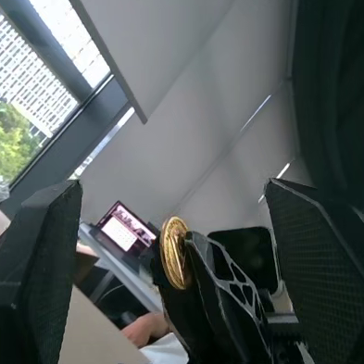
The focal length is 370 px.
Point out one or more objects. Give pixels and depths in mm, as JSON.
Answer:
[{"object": "coin", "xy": [172, 251], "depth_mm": 116}]

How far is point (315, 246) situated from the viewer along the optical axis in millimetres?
80

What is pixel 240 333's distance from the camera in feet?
0.417

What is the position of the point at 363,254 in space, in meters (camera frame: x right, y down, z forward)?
(0.033, 0.013, 0.070)

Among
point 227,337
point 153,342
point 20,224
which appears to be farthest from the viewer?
point 153,342

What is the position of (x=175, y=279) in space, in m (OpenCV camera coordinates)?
(-0.002, 0.030, 0.113)

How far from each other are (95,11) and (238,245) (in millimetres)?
967

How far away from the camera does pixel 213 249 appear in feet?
0.428

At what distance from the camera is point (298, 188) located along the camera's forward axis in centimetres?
9.5

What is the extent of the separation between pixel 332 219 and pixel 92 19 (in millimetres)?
1049

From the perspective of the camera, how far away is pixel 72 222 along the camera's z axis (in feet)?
0.296

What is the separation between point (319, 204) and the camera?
8.2 centimetres

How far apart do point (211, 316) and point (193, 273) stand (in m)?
0.015

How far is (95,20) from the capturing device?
0.986 m

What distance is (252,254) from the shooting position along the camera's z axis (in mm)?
187

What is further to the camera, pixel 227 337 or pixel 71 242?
pixel 227 337

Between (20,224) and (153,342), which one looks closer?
(20,224)
